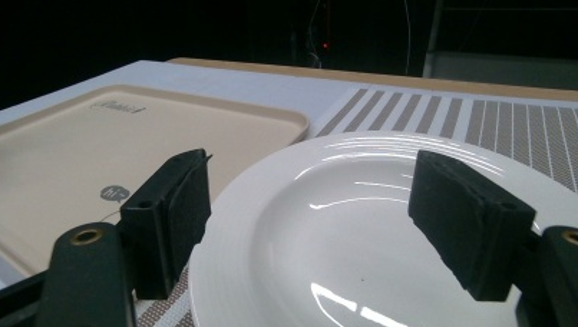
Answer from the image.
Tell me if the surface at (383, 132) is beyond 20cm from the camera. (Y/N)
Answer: Y
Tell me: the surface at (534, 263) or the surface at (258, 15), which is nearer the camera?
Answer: surface at (534, 263)
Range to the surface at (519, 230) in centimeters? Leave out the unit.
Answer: 6.7
